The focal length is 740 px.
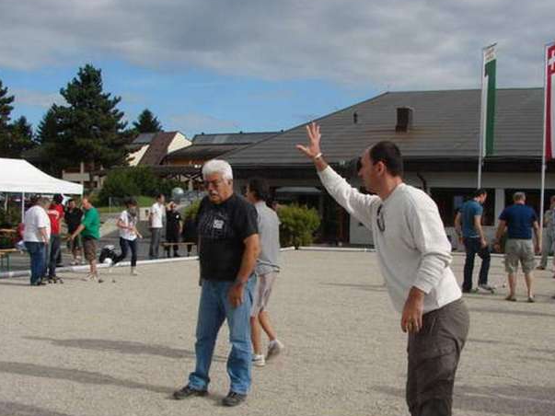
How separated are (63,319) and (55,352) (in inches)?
85.4

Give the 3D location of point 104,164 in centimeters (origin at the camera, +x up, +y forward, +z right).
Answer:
(400, 6929, -1588)

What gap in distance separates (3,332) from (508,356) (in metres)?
5.77

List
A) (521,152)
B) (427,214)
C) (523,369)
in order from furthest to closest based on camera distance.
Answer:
(521,152) > (523,369) > (427,214)

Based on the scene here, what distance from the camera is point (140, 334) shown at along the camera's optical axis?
28.8 ft

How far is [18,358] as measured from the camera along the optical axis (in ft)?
24.3

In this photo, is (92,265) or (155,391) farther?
(92,265)

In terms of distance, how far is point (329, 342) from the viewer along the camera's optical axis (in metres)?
8.40

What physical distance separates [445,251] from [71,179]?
247 feet

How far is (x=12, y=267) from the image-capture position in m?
18.6

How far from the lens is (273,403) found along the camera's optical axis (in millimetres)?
5792

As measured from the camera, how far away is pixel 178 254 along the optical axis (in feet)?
75.7

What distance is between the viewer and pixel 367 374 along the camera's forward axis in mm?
6841

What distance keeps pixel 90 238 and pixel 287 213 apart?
1143 centimetres

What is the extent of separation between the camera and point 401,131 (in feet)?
107

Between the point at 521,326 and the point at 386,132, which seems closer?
the point at 521,326

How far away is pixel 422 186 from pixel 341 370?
23.0 m

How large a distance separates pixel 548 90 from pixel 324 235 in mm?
11493

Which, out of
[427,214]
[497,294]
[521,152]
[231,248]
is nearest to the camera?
[427,214]

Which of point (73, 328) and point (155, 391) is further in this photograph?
point (73, 328)

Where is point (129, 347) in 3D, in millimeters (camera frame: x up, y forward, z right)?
(-1493, 7986, -1584)

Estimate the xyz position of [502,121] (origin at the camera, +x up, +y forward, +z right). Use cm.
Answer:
(364, 3130, 954)

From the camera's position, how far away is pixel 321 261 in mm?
20631
